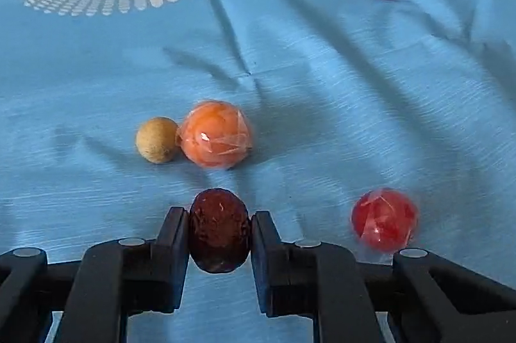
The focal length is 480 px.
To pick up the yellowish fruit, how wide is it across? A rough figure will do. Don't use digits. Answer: Two centimetres.
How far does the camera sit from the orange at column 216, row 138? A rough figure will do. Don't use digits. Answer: Twenty-five centimetres.
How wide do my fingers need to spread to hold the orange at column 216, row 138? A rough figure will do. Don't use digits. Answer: Four centimetres.
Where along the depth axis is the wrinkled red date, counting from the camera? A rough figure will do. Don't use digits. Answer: Thirteen centimetres.
